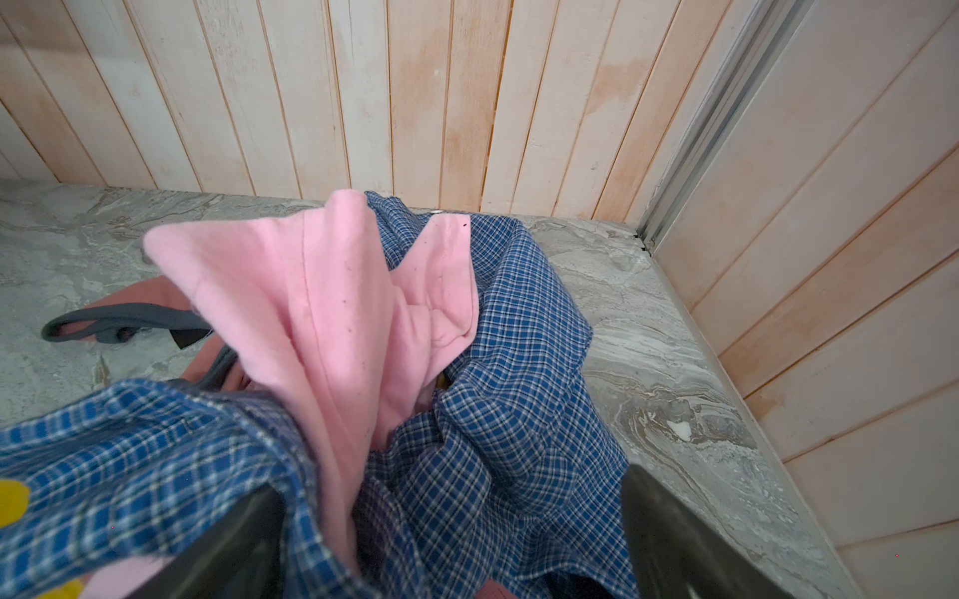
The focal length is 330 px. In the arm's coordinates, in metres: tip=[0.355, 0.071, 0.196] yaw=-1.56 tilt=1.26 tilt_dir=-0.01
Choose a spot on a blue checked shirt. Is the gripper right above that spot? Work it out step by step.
Blue checked shirt: pixel (457, 483)
Where the gripper would land: (442, 541)
Gap right in the image ≈ 0.006 m
Gap up in the image ≈ 0.018 m
Image right, in the arm's axes = (cos(yaw), sin(yaw)) = (cos(-1.56), sin(-1.56)) = (0.011, -1.000)
Image up, in the arm's axes = (-sin(yaw), cos(yaw)) = (1.000, 0.011)
Move = gap right * image right + gap up * image up = 0.006 * (0.011, -1.000) + 0.018 * (1.000, 0.011) = (0.018, -0.006) m
Target = tip + move = (0.355, 0.071) + (0.018, -0.006) = (0.373, 0.065) m
Distance to move = sqrt(0.018^2 + (-0.006)^2) = 0.019 m
Lined up (within 0.02 m)? 0.019 < 0.02, so yes
